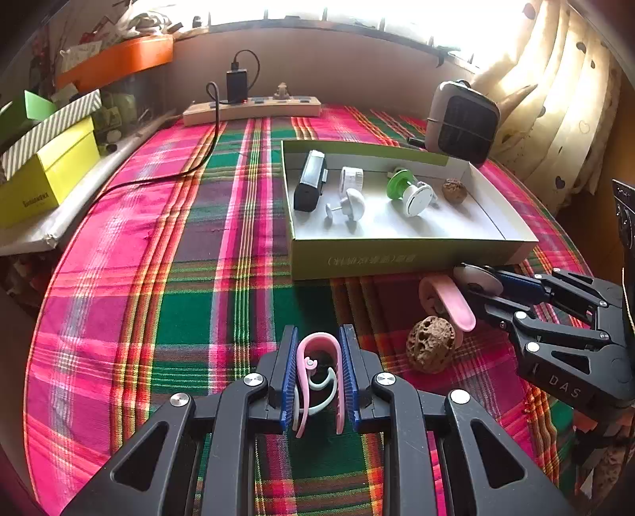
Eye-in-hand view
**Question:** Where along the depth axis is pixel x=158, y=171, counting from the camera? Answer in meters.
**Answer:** 0.231 m

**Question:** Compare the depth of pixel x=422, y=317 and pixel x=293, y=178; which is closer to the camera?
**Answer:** pixel x=422, y=317

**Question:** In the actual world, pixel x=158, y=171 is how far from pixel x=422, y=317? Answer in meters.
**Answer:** 0.310 m

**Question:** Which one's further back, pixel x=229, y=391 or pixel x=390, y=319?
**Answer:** pixel x=390, y=319

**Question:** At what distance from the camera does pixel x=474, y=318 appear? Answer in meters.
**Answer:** 0.124 m

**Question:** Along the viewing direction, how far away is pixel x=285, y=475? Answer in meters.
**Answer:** 0.087 m

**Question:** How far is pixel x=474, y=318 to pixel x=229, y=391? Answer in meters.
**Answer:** 0.135 m

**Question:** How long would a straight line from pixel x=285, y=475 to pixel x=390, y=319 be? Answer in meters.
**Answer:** 0.110 m

